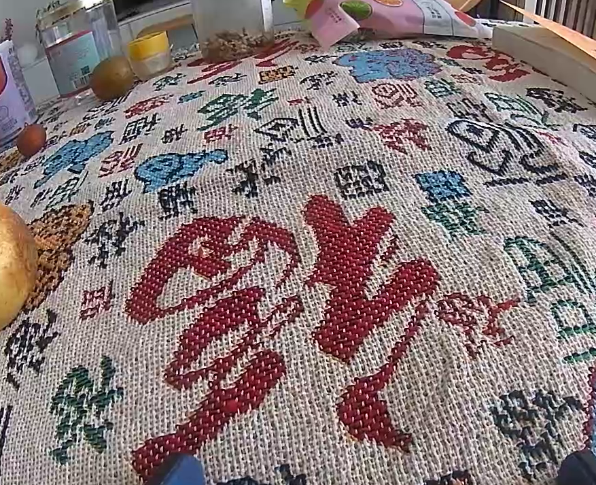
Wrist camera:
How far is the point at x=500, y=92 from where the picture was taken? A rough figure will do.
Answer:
27 cm.
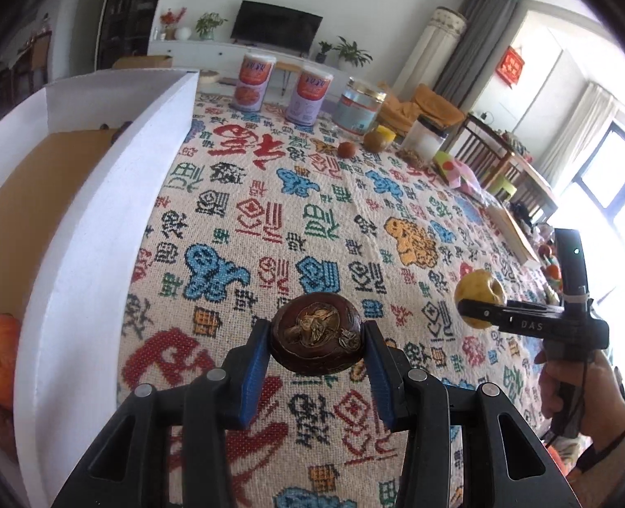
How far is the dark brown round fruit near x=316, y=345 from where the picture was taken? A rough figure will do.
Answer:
10 cm.
